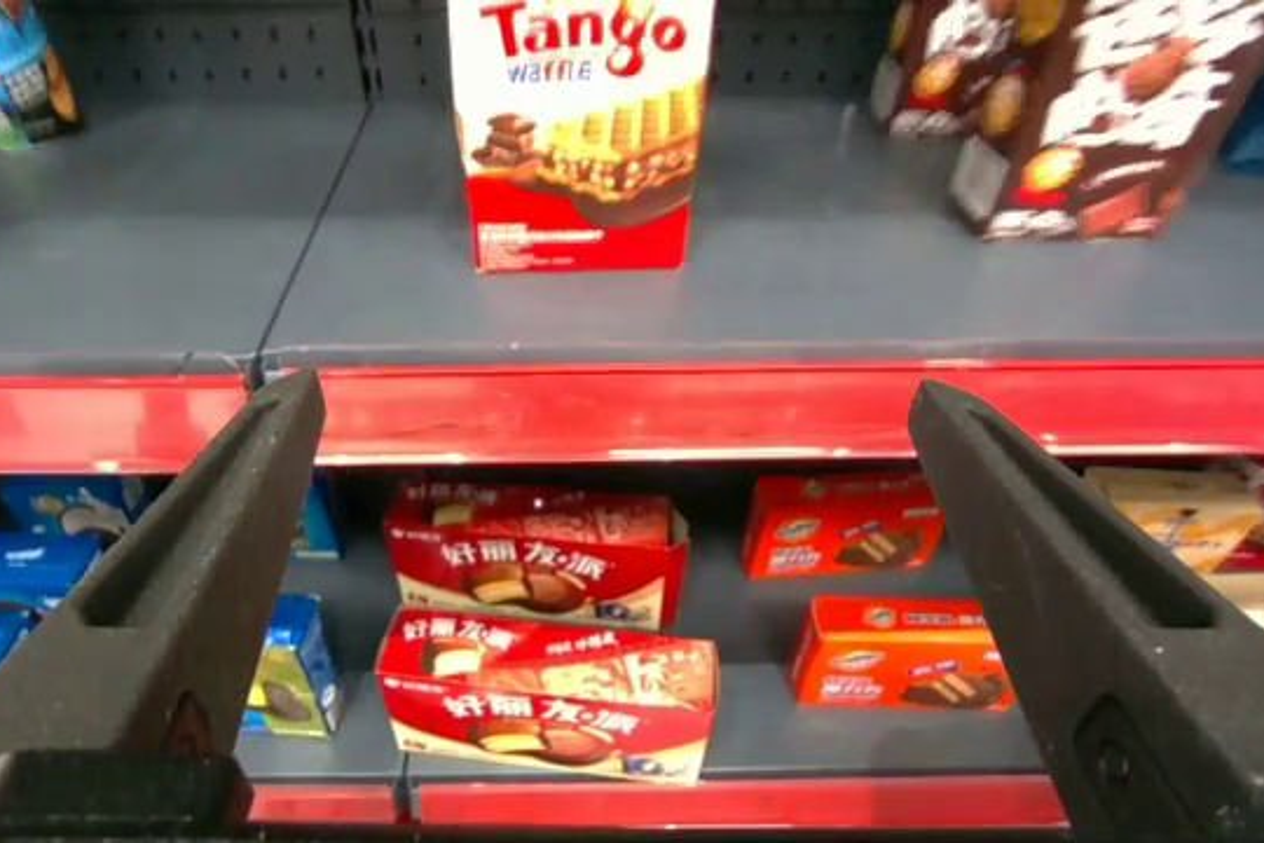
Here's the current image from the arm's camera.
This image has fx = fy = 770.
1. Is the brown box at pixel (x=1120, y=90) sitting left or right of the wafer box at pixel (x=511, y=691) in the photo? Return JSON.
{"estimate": "right"}
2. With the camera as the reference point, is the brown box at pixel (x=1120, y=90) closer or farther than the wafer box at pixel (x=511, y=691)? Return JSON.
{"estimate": "closer"}
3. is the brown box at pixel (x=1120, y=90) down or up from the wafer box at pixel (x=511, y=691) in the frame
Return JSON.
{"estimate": "up"}
